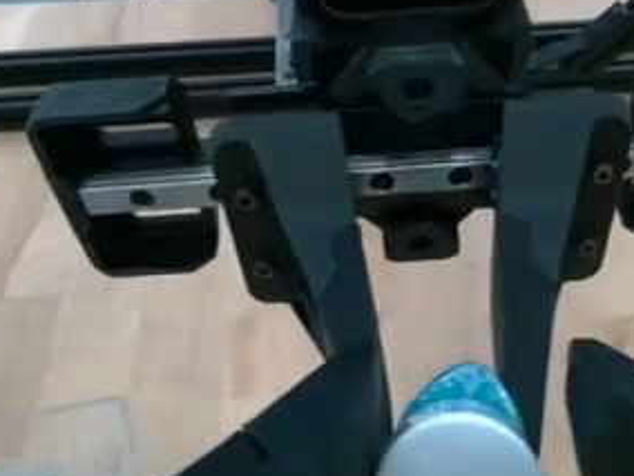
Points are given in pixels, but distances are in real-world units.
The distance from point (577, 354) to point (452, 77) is 0.085 metres.
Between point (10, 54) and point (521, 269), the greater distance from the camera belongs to point (10, 54).
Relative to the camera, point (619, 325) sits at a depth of 0.377 metres.
